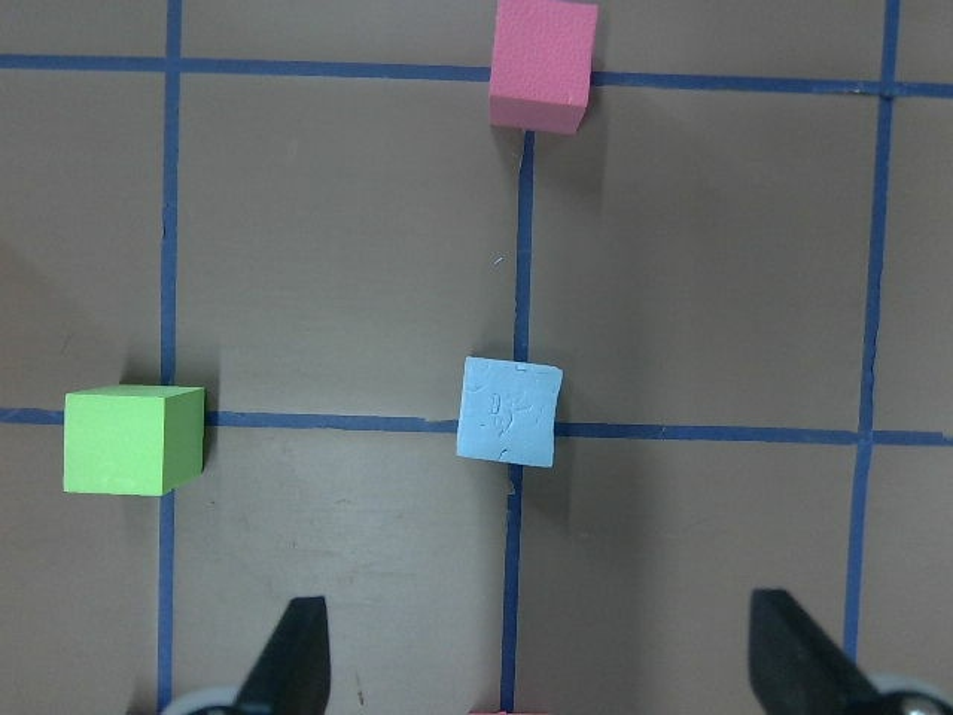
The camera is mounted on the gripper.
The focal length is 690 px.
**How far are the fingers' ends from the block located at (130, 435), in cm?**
I estimate 33.7 cm.

